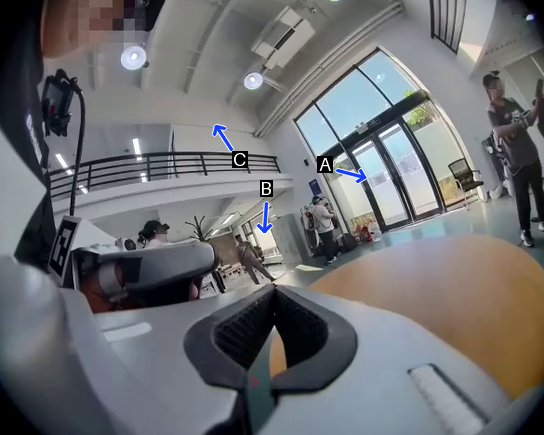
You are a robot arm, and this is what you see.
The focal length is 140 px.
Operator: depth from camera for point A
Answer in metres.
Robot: 3.03 m
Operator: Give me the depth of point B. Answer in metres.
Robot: 6.31 m
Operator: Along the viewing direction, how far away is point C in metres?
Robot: 3.63 m
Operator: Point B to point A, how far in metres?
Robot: 4.51 m
